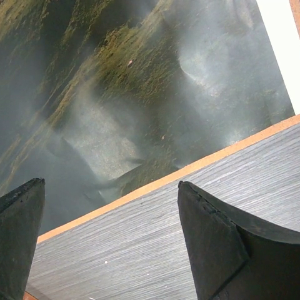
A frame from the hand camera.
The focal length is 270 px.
<question>how far ahead along the gripper direction is the brown backing board located at [200, 163]
Round it. Don't use digits.</question>
<answer>three centimetres</answer>
<question>Sideways move to line up with the brown backing board located at [200, 163], please. Round it. Don't use digits.</question>
<answer>six centimetres right</answer>
